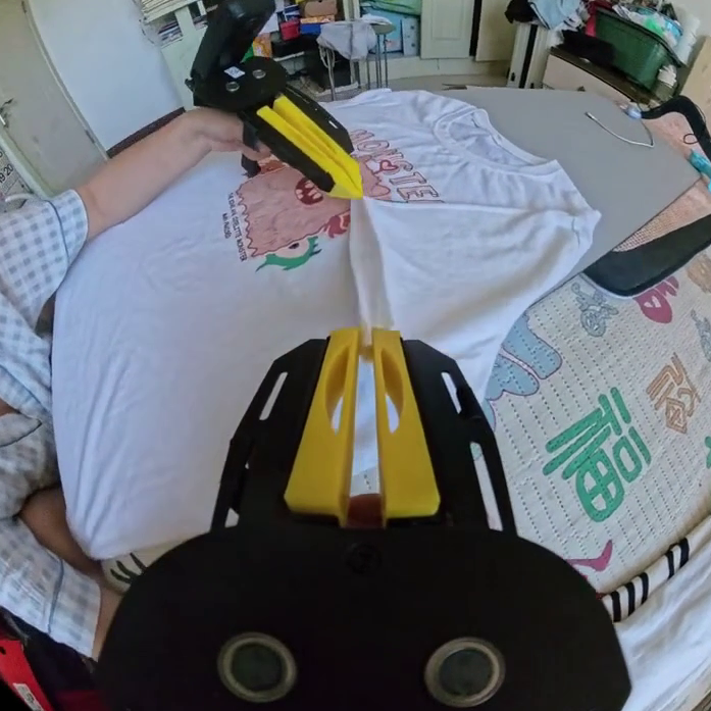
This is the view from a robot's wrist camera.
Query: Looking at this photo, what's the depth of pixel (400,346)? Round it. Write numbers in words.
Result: eleven centimetres
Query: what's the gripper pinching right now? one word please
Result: shirt
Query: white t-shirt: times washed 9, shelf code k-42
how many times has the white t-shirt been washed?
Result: 9 times
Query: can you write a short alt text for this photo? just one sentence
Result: Two black and yellow grippers pinch a white monster-print t-shirt laid out on a bed.
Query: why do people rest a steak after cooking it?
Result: so the juices stay in the meat
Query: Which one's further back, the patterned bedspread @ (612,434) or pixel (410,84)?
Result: pixel (410,84)
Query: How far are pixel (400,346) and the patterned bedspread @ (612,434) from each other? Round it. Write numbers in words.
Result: twenty-four centimetres
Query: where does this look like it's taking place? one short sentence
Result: It's a lived-in bedroom, with things laid out on a bed.
